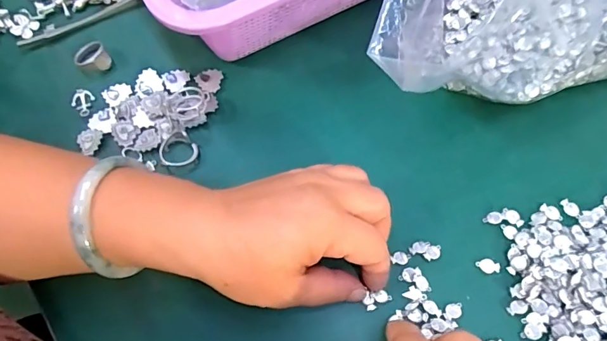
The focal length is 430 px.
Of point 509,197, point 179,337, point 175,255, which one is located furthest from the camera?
point 509,197

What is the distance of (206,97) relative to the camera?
309 millimetres

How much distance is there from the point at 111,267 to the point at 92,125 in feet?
0.40

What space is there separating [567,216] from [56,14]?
16.03 inches

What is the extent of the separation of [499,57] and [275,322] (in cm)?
21.8

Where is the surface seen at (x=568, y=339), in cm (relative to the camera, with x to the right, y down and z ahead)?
(14.9, 9.5, 24.2)

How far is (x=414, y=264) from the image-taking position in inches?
10.60

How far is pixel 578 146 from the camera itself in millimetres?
296

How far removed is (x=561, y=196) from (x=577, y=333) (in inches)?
3.41

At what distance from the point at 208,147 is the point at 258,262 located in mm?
118

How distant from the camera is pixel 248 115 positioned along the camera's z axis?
0.32 metres

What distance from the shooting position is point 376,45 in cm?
21.8

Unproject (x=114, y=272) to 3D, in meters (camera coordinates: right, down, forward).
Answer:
(-0.105, 0.056, 0.239)

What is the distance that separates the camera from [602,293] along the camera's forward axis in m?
0.24

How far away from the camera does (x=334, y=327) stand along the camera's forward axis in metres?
0.26

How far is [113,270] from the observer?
237 millimetres

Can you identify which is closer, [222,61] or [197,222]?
[197,222]

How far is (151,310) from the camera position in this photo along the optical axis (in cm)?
26.1

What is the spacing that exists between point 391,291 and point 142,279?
153 mm

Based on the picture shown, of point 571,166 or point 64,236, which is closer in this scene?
point 64,236

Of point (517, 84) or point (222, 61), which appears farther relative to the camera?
point (222, 61)

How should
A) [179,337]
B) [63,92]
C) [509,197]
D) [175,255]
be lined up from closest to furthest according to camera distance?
[175,255] → [179,337] → [509,197] → [63,92]

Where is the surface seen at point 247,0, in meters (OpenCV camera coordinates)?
(-0.032, -0.097, 0.248)
